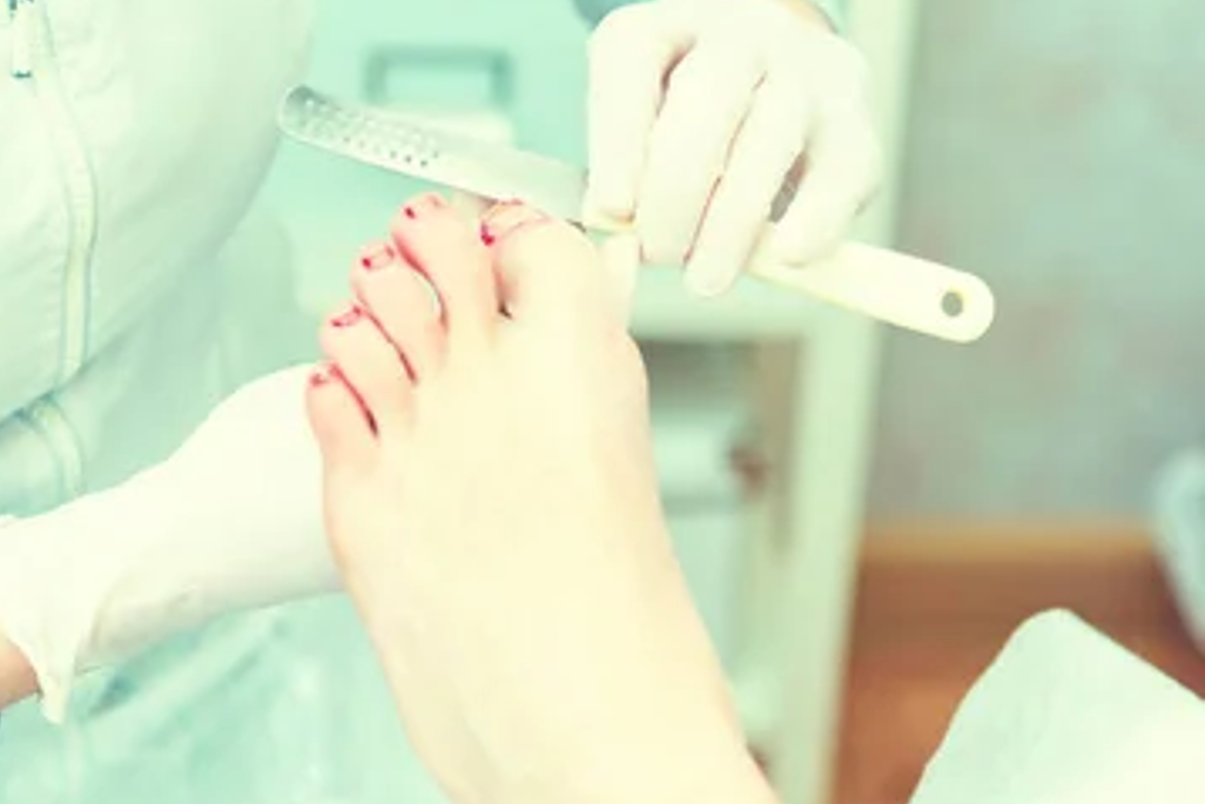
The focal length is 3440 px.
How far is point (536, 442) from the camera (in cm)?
112.2
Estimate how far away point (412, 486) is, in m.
1.117
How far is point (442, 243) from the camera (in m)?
1.158
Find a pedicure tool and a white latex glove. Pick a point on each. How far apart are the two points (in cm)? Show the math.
Pedicure tool: at (570, 190), depth ≈ 121.7 cm
White latex glove: at (166, 543), depth ≈ 113.8 cm
Gap in the image plane ≈ 18.0 cm
Depth gap = 121.7 - 113.8 = 7.9 cm
Distance = √(gap in the image plane² + depth gap²) = √(18.0² + 7.9²) = 19.7 cm
